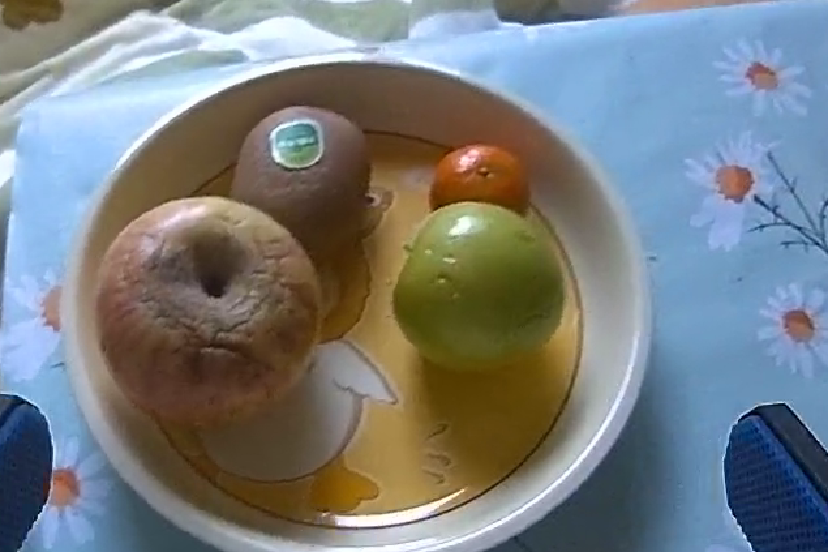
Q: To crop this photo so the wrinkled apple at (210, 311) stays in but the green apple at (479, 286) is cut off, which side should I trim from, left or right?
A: Right.
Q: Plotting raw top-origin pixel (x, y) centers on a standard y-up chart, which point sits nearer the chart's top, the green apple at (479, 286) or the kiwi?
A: The green apple.
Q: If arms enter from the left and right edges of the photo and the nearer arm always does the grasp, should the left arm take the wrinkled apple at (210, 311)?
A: Yes.
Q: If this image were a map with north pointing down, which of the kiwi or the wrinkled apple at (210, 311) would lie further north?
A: The wrinkled apple.
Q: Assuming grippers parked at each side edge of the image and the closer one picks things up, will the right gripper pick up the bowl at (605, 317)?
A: Yes.
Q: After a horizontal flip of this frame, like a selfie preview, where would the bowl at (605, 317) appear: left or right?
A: Left.
